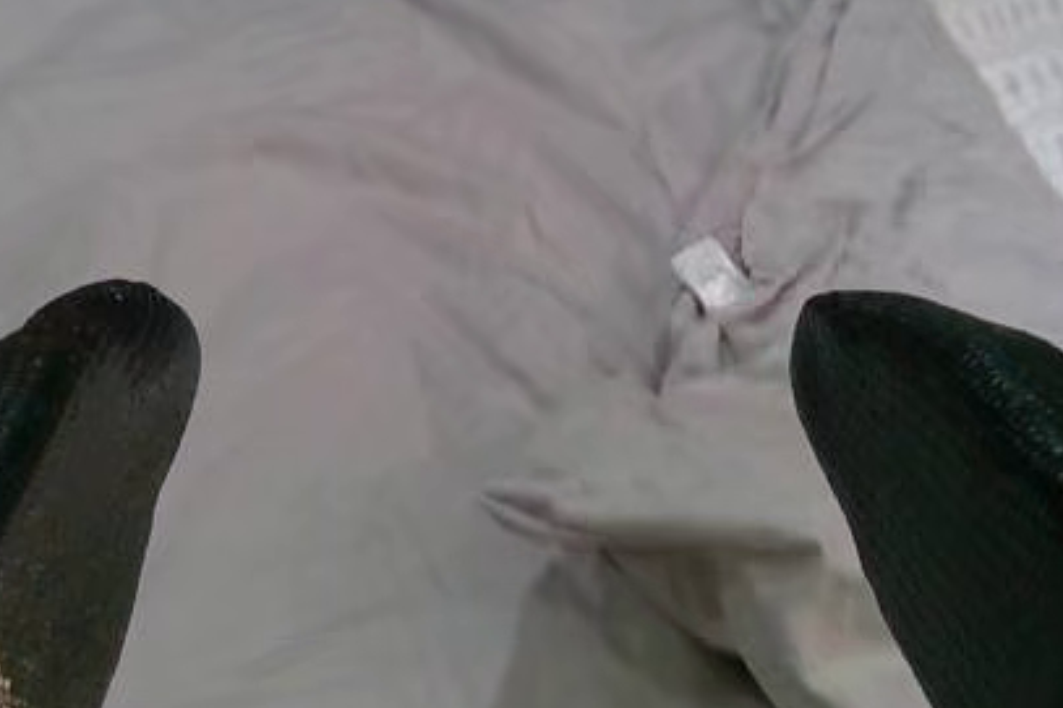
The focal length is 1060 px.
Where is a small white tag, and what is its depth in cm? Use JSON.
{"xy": [701, 265], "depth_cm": 46.9}
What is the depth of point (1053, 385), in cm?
7.6
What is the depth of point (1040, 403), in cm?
7.4
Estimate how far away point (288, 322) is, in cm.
52.0
